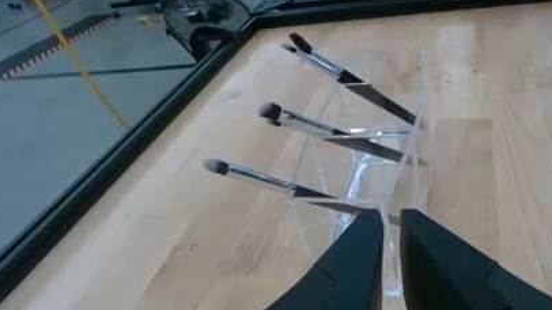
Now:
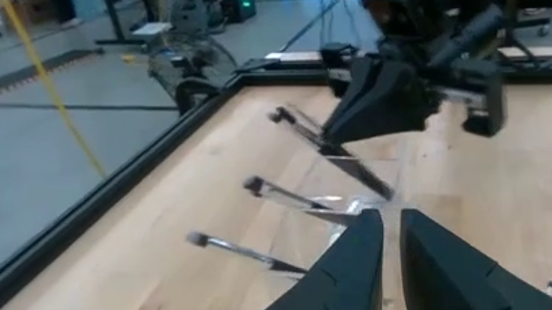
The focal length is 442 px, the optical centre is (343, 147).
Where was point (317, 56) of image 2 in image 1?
out of view
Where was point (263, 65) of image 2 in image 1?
[276, 6]
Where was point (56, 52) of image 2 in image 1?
[74, 19]
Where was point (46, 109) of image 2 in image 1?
[73, 77]
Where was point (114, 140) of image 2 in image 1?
[141, 102]
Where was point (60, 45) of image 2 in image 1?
[77, 12]
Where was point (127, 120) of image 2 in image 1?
[150, 81]
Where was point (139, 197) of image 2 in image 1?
[163, 145]
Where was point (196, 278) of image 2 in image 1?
[225, 216]
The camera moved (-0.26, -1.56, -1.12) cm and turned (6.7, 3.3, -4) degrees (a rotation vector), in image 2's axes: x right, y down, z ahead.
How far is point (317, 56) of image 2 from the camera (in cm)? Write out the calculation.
Match in image 1: out of view, so can't triangulate
Estimated depth ~ 77.6 cm
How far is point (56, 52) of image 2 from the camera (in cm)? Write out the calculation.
Match in image 1: (74, 19)
Lens distortion: small
Corrected for the turn = (74, 19) rotated by (-6.7, -3.3, 4) degrees = (55, 51)
Disparity in x = 55 - 56 = -1 px, too small to triangulate
Estimated depth ~ 411.7 cm
